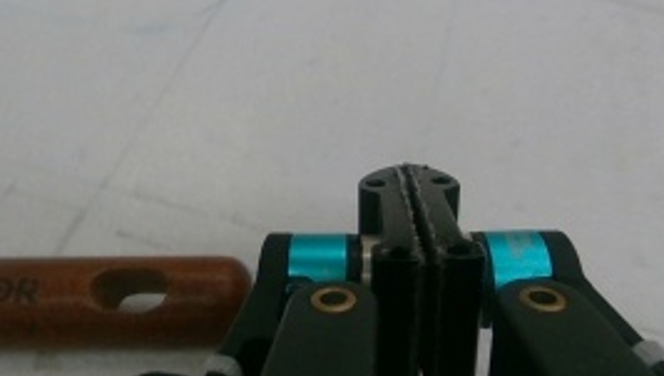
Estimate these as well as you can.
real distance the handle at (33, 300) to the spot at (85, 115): 0.057 m
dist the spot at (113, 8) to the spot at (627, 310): 0.168 m
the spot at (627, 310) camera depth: 0.123 m
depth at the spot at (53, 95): 0.149 m
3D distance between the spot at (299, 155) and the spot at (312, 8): 0.060 m
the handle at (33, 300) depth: 0.107 m
